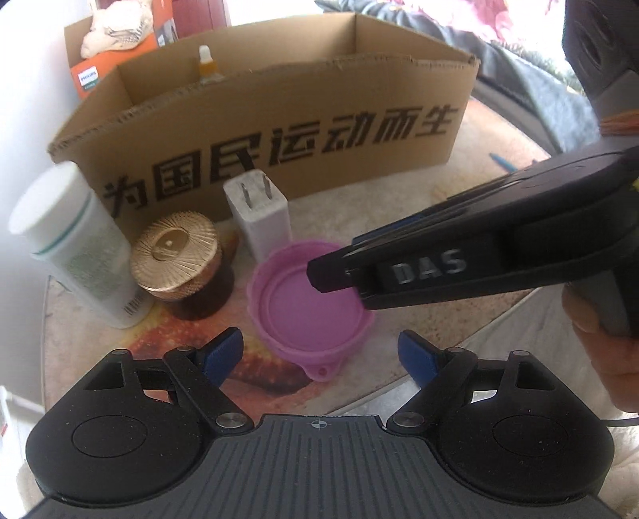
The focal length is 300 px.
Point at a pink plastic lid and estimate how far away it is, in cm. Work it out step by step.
Pixel: (311, 328)
Opposite edges: (280, 250), (338, 369)
Apparent span = sqrt((338 - 280)^2 + (369 - 250)^2) = 132 px
Real span: about 7.2 cm
Depth = focal length * real span / apparent span = 300 * 7.2 / 132 = 16.4 cm
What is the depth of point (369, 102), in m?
0.174
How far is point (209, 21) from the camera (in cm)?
128.3
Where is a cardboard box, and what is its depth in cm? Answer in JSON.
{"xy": [322, 102], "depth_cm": 16.3}
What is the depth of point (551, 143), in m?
0.309
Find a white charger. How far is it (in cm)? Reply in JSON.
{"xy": [258, 206], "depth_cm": 16.2}
